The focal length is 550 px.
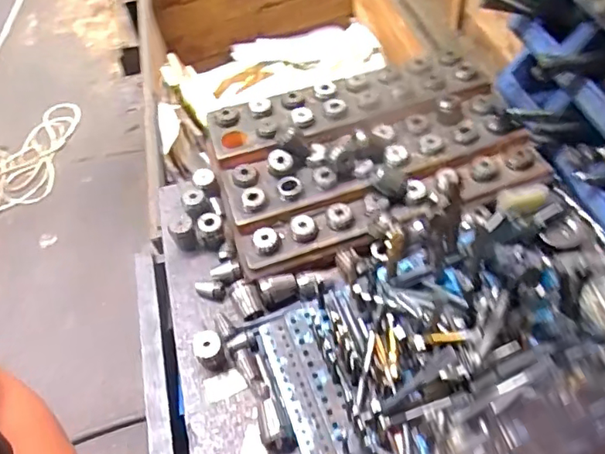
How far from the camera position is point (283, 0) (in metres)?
1.49

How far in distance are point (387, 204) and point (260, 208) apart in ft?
0.49

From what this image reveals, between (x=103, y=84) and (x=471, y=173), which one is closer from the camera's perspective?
(x=471, y=173)

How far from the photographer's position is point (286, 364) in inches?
22.24

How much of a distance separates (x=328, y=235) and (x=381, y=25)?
2.901 feet

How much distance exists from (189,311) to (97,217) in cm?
134.2

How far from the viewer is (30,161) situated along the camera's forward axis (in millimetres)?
2067

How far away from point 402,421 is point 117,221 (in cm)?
148.8

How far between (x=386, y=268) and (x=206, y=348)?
0.673 feet

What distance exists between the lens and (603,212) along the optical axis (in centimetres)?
62.9

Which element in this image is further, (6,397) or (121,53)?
(121,53)

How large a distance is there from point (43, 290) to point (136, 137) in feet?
2.11

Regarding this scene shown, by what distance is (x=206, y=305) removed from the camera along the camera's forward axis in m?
0.64

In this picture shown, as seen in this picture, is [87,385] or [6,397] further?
[87,385]

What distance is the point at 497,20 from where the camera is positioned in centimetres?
88.8

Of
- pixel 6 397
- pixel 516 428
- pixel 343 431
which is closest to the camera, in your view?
pixel 6 397

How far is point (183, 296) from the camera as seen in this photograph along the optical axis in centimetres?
64.3

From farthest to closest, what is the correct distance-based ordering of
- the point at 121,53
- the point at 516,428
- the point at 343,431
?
1. the point at 121,53
2. the point at 343,431
3. the point at 516,428

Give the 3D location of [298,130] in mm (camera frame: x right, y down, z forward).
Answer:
(-5, -122, 695)

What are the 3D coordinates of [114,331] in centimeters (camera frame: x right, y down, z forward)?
(-54.2, 30.2, 157.4)

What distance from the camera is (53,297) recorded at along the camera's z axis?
1754 millimetres

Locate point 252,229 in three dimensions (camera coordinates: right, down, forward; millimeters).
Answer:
(-59, 3, 651)

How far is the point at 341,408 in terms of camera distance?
1.730 ft
